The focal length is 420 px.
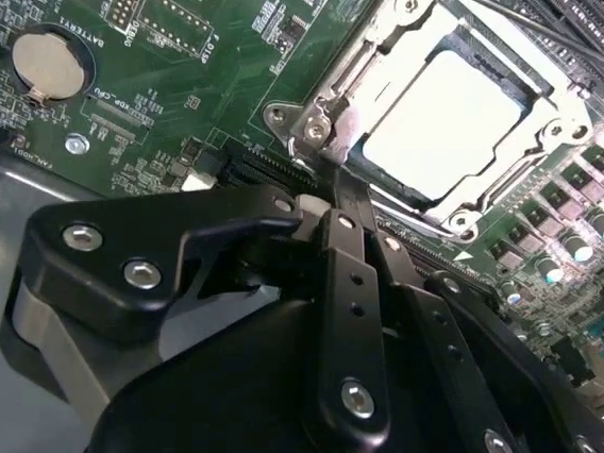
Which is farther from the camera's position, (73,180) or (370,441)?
(73,180)

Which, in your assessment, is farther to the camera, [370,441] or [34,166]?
[34,166]

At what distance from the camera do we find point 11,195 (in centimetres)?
14.0

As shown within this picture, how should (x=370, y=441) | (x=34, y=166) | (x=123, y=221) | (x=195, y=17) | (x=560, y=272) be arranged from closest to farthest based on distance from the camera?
(x=370, y=441), (x=123, y=221), (x=195, y=17), (x=34, y=166), (x=560, y=272)

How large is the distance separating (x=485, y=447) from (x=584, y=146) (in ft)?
0.45

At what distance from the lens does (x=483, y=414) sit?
0.233 ft

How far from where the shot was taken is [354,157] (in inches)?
5.91

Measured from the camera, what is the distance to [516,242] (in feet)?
0.57

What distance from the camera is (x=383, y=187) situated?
162 millimetres

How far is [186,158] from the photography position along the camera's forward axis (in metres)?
0.15

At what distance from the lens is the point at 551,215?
0.17 meters

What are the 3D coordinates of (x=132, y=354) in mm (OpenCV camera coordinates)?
(-28, 21, 69)

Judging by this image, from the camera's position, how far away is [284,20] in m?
0.13

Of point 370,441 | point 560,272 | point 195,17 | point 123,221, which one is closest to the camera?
point 370,441

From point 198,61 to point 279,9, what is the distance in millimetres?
30

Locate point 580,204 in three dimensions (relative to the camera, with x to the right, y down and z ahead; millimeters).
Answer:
(113, -9, 167)

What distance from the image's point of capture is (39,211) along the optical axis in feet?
0.24

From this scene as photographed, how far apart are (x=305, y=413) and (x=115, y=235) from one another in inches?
1.77

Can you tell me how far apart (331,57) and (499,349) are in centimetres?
9.7

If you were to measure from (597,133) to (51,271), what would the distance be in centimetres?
17.7

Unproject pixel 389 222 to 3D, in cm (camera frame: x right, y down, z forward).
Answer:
(3.6, -0.2, 17.2)

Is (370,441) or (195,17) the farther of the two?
(195,17)
